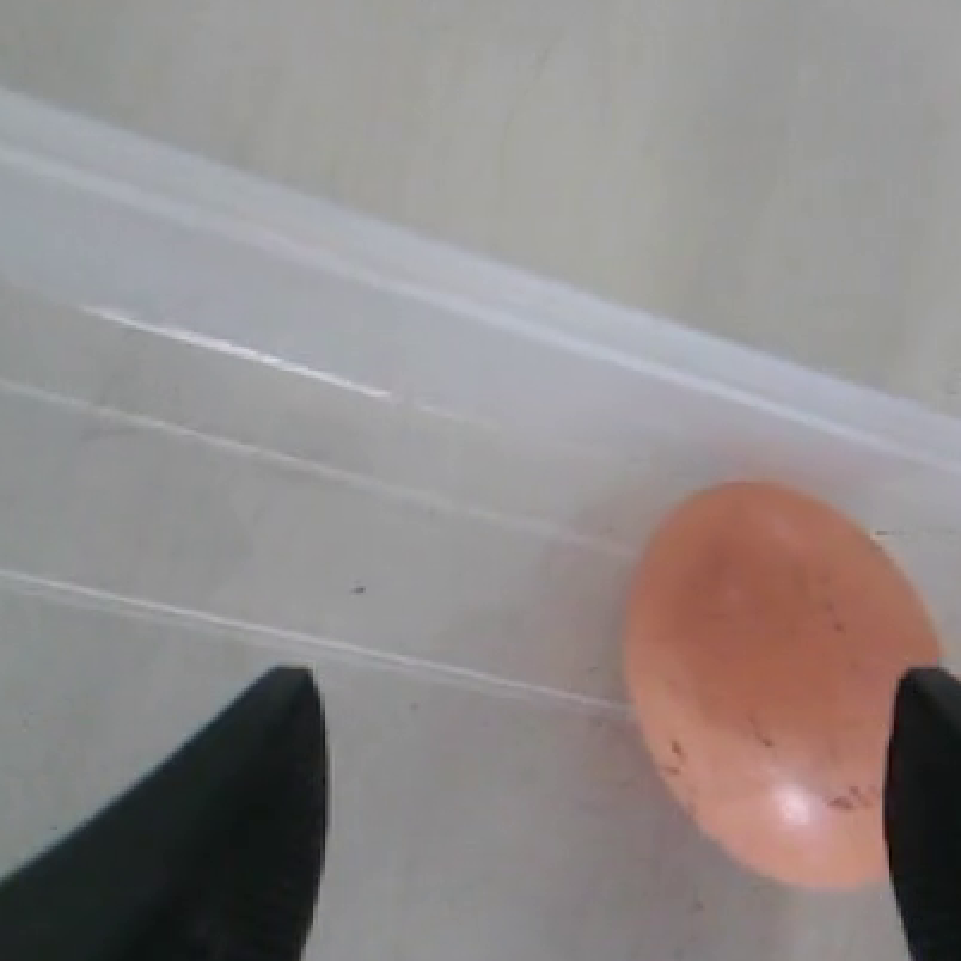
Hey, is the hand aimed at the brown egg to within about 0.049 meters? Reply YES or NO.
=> YES
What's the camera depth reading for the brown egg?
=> Looks like 0.156 meters.
